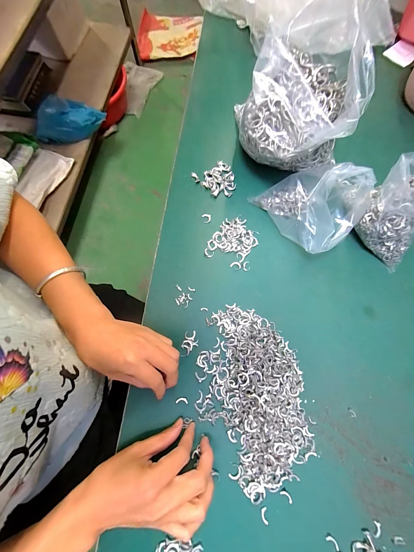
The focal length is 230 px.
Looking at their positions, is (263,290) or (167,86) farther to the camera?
(167,86)

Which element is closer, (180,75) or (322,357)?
(322,357)

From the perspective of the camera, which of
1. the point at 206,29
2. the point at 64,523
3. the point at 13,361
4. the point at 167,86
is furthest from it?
the point at 167,86

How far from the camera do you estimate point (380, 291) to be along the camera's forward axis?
323 millimetres

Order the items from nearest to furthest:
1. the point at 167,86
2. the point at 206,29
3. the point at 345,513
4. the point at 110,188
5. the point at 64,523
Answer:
the point at 64,523, the point at 345,513, the point at 206,29, the point at 110,188, the point at 167,86

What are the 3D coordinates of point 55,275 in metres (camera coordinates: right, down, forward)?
(-0.182, -0.001, 0.273)

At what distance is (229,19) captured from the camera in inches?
18.26

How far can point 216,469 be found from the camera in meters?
0.260

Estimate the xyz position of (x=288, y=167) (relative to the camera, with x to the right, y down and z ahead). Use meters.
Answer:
(0.125, -0.165, 0.345)

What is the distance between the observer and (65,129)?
0.973 metres

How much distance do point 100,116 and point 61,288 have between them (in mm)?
1064

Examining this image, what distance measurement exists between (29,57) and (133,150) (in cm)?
55.9

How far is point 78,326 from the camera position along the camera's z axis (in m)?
0.256

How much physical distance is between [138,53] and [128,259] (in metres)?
1.205

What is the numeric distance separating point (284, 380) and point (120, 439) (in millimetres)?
209

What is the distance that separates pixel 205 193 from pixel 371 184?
0.714ft

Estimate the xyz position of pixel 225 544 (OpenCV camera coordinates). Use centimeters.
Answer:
(2.0, 28.8, 24.3)

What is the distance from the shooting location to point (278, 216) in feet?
1.143

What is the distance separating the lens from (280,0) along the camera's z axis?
367 mm

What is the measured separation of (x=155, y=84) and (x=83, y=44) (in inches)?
14.68

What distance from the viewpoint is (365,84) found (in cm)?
24.5

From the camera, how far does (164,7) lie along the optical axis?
146.5 centimetres

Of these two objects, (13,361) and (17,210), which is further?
(17,210)
